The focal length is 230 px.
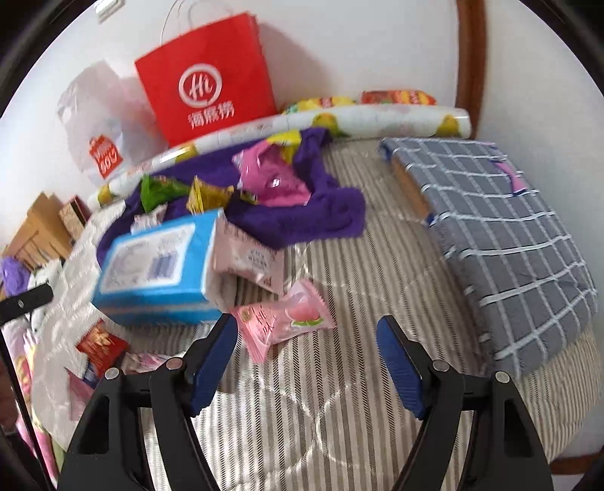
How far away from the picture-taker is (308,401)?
0.143m

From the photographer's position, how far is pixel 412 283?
0.624 feet

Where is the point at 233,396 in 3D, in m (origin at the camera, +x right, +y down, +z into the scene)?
(-0.056, 0.107, 0.149)

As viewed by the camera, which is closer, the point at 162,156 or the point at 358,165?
the point at 358,165

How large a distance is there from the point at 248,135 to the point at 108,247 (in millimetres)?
283

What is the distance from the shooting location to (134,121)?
1.032 ft

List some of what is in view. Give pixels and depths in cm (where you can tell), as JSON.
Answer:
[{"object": "pink peach candy packet", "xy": [283, 320], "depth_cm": 16.4}, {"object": "striped quilt", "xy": [339, 414], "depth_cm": 13.4}, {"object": "checked cushion", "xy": [509, 245]}]

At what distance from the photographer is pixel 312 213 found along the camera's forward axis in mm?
216

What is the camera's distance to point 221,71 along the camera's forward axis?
0.917ft

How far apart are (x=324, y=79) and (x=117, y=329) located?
0.575m

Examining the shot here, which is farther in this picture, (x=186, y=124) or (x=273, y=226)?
(x=186, y=124)

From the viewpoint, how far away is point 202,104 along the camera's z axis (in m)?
0.325

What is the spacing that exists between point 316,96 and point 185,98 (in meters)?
0.281

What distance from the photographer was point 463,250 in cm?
15.9

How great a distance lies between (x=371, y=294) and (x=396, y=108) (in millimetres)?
337

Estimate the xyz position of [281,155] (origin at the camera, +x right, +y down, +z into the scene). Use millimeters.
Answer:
(-30, -118, 251)

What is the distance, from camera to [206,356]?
0.246 feet

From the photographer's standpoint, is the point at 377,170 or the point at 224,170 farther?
the point at 224,170
